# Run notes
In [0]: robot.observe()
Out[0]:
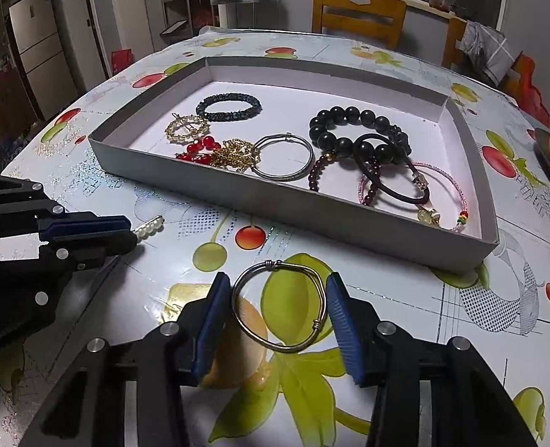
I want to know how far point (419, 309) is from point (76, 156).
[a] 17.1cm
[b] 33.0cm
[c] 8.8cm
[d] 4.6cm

[b] 33.0cm

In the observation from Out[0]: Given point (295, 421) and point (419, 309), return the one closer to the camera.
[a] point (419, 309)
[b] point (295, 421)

[b] point (295, 421)

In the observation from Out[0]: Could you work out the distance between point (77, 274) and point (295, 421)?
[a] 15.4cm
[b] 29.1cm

[a] 15.4cm

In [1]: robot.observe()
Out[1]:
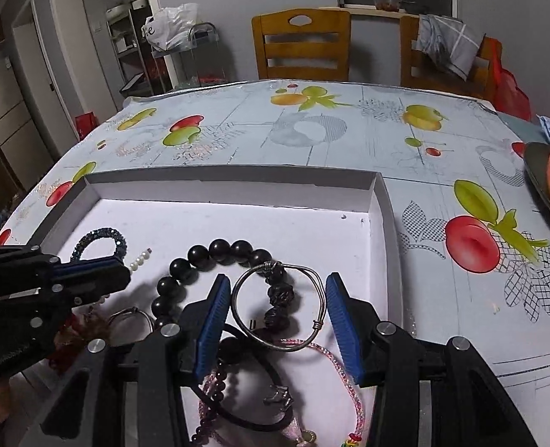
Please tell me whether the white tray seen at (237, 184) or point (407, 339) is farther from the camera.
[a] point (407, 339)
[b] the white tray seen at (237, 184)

[b] the white tray seen at (237, 184)

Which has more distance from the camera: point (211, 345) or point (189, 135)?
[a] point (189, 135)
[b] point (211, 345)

[a] point (189, 135)

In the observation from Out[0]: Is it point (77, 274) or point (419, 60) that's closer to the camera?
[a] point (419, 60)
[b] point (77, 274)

[b] point (77, 274)

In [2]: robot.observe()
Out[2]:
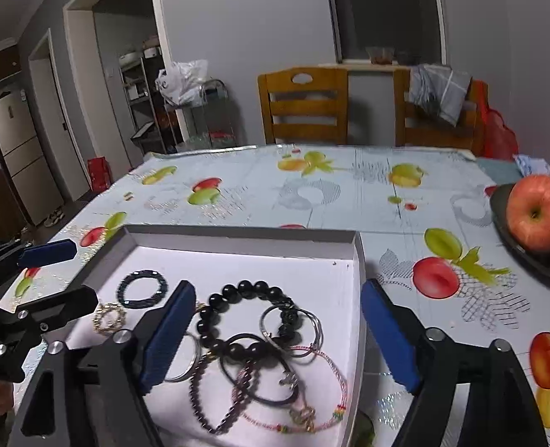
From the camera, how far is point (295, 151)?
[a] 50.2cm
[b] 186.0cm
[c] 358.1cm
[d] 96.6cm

[a] 50.2cm

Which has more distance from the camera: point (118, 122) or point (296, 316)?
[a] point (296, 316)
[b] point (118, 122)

[b] point (118, 122)

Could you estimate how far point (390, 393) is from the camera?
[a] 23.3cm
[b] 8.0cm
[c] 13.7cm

[c] 13.7cm

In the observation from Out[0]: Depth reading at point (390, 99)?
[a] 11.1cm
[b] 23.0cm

[b] 23.0cm

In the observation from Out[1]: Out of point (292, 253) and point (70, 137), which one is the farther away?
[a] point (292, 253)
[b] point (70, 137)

[b] point (70, 137)

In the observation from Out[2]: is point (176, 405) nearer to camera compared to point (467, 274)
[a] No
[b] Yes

[b] Yes

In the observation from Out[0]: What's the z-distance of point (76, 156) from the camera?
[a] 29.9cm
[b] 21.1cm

[b] 21.1cm

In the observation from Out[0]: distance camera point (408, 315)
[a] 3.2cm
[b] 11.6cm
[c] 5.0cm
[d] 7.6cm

[b] 11.6cm

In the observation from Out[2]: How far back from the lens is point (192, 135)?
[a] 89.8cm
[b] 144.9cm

[b] 144.9cm

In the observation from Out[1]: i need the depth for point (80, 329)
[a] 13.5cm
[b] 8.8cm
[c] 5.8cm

[a] 13.5cm

